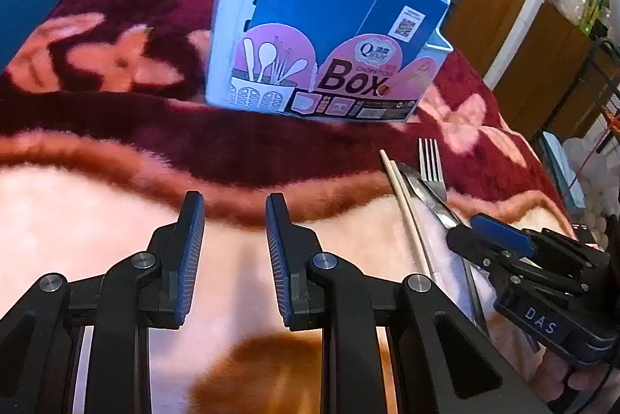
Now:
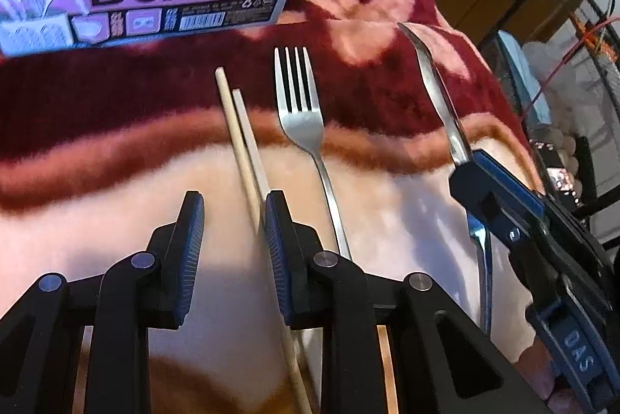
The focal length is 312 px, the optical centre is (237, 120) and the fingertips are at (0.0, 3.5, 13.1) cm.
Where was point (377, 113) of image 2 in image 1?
[474, 186]
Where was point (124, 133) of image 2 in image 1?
[340, 182]
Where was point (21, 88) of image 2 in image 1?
[251, 135]
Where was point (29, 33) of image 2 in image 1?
[253, 94]
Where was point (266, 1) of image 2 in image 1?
[408, 105]
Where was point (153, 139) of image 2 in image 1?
[359, 188]
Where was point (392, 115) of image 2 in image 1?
[483, 188]
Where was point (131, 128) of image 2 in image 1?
[342, 179]
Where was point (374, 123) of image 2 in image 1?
[473, 192]
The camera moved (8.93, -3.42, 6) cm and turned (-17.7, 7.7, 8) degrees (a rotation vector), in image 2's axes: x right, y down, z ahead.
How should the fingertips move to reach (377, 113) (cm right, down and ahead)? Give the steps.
Same point in image 1: (474, 186)
Lens distortion: too large to triangulate
Depth by eye ≈ 16.9 cm
Right of the camera ≈ 8.2 cm
Down from the camera ≈ -0.4 cm
From the fingertips = (right, down, depth) - fingertips = (8.2, -0.4, 16.9) - (0.0, 3.5, 13.1) = (8.2, -3.9, 3.8) cm
Would closing now pinch that exact spot? no
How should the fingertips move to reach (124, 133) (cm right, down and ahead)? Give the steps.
Same point in image 1: (340, 182)
Lens distortion: small
Corrected for the turn = (340, 182) rotated by (17.7, -7.7, -8) degrees = (295, 73)
Shift in x = 295 - 124 = 171 px
Pixels from centre = 295 - 237 = 58 px
Depth = (focal length × move right - pixels from centre × move ahead) / shift = (312 × 8.93 - 58 × 6) / 171 = (2786.16 - 348) / 171 = 2438.16 / 171 = 14.3 cm
Right of the camera ≈ -5.4 cm
Down from the camera ≈ 0.6 cm
From the fingertips = (right, down, depth) - fingertips = (-5.4, 0.6, 14.3) - (0.0, 3.5, 13.1) = (-5.4, -2.9, 1.2) cm
Would closing now pinch that exact spot? no
